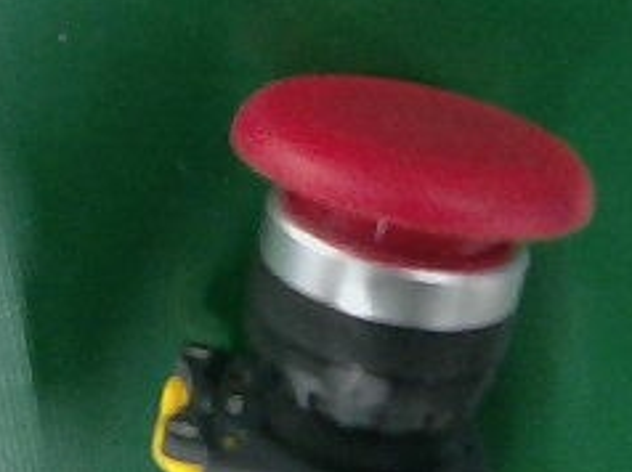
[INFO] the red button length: 0.040 m
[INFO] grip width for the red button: 0.021 m
